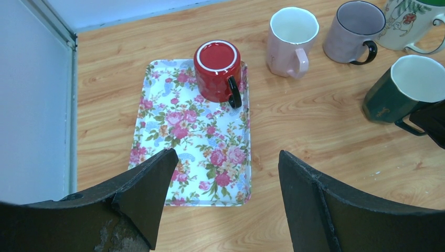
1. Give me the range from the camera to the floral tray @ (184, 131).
around 43.0cm
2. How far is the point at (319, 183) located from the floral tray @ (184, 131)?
around 36.0cm
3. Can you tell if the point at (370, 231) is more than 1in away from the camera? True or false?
true
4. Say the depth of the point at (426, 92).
around 33.4cm
